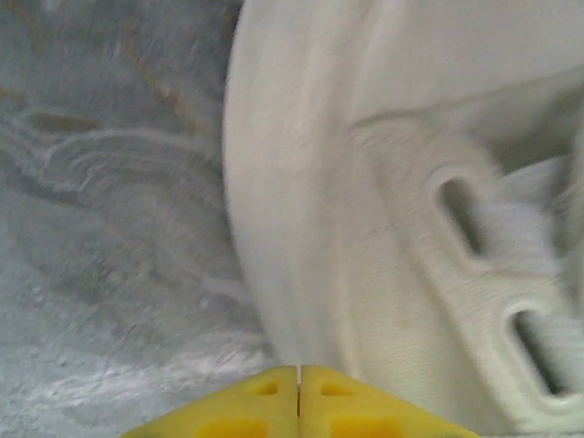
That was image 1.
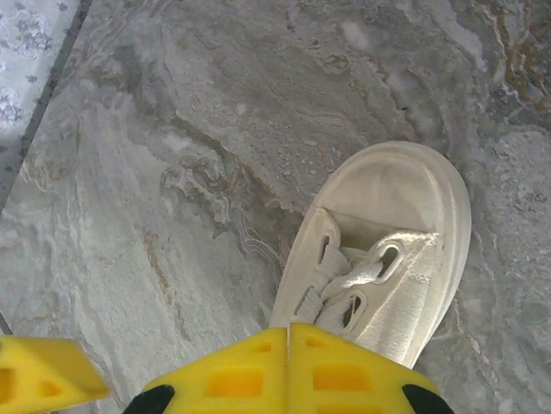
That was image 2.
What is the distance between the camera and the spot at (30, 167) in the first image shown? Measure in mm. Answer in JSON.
{"answer_mm": 106}
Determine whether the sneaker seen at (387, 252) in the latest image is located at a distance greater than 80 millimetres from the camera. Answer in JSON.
{"answer": true}
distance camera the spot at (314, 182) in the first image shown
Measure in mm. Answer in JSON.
{"answer_mm": 89}
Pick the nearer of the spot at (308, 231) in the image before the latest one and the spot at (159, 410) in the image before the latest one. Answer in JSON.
{"answer": "spot at (308, 231) in the image before the latest one"}
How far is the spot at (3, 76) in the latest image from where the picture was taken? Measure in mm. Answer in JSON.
{"answer_mm": 535}
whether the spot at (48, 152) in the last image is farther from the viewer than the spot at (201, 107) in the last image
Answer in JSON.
{"answer": true}
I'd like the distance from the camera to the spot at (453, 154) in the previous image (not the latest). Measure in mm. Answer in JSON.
{"answer_mm": 88}
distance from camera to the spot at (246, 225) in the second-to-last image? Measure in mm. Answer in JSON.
{"answer_mm": 104}
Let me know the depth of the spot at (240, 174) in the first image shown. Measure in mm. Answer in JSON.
{"answer_mm": 100}
